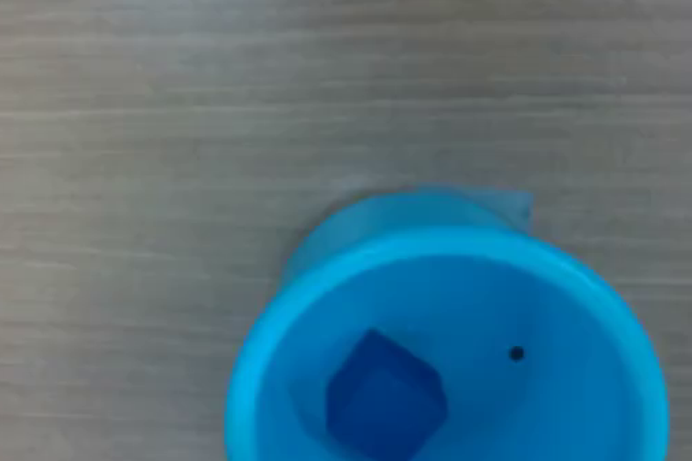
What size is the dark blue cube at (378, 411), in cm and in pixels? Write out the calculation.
Actual size ≈ 3.5 cm
Endpoints: (351, 449), (419, 358)
Size in the image = √((419 − 351)² + (449 − 358)²) = 114 px
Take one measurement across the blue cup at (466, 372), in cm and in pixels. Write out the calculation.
Actual size ≈ 9.3 cm
Endpoints: (234, 372), (659, 372)
Size in the image = 659 − 234 = 425 px
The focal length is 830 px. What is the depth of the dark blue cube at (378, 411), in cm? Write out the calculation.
Depth = focal length × actual size ÷ size in the image = 830 × 3.5 ÷ 114 = 25.5 cm
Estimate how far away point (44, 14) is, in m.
0.242
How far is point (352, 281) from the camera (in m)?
0.253
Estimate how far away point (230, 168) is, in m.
0.252
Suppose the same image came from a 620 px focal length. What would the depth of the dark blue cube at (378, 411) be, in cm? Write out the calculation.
Depth = focal length × actual size ÷ size in the image = 620 × 3.5 ÷ 114 = 19.0 cm
